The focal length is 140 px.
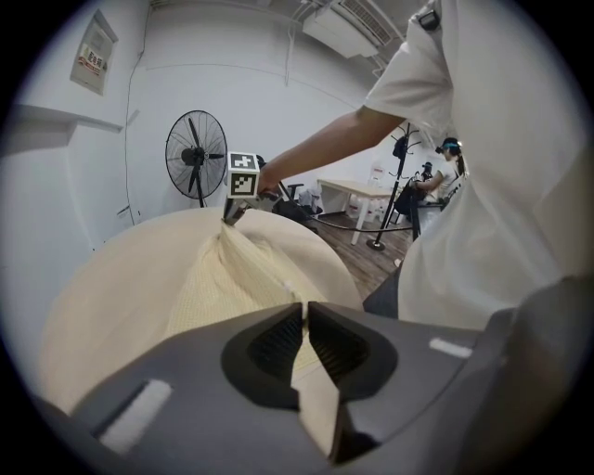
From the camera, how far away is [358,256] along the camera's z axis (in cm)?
172.9

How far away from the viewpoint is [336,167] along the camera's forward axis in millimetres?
2311

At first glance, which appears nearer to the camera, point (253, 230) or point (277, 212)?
point (253, 230)

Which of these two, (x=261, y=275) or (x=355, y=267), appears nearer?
(x=261, y=275)

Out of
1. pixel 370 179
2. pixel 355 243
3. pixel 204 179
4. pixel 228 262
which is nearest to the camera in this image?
pixel 228 262

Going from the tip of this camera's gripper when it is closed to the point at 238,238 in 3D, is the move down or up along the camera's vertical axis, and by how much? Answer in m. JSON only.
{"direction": "up", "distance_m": 0.045}

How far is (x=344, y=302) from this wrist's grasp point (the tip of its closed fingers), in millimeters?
209

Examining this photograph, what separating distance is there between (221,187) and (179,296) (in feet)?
5.249

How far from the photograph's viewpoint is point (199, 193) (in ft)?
3.776

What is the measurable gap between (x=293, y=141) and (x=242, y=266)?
1957 millimetres

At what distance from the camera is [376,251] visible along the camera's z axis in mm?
1853

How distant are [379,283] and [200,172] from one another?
83.75 inches

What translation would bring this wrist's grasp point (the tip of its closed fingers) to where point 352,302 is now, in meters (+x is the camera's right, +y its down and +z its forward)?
(0.105, 0.094, 0.166)

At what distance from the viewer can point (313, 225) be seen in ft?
7.726

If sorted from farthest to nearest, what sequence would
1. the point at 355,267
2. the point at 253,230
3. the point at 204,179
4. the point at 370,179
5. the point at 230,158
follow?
the point at 370,179, the point at 355,267, the point at 204,179, the point at 253,230, the point at 230,158

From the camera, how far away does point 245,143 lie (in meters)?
1.406

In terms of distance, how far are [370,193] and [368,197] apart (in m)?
0.129

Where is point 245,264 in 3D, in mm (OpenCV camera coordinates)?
(-120, 65, 293)

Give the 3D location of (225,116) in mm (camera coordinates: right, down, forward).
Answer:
(-804, -1297, 1139)

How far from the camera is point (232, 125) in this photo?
1.229m

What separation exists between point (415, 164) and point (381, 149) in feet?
6.200

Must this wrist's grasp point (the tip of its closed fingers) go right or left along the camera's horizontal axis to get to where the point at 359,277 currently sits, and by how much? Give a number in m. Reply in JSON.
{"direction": "right", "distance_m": 0.636}

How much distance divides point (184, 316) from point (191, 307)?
0.023 meters

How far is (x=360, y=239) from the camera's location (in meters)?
2.113

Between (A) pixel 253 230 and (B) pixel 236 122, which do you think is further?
(B) pixel 236 122

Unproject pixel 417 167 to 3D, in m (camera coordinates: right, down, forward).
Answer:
(3.928, -2.285, 3.599)

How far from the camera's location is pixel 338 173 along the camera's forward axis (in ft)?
7.877
